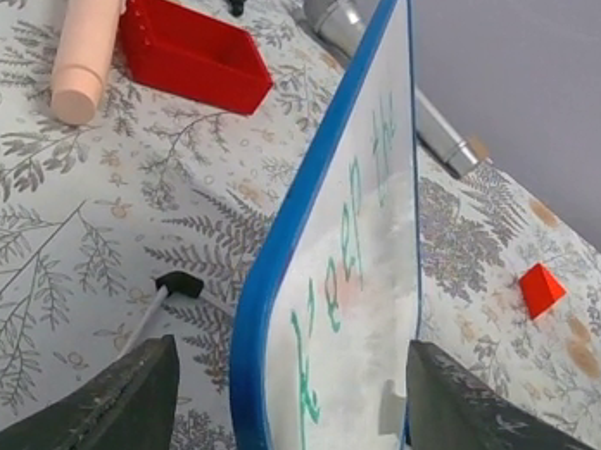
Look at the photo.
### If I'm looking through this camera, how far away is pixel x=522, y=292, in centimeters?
62.4 cm

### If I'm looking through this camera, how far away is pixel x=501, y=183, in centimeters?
77.6 cm

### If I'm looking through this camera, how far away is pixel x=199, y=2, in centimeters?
64.8 cm

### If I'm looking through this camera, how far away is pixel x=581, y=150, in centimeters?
80.9 cm

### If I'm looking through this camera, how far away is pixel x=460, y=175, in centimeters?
71.9 cm

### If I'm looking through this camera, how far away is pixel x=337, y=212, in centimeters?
19.5 cm

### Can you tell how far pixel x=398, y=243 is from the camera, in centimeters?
34.2 cm

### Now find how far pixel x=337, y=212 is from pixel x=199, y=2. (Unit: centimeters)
49.9 cm

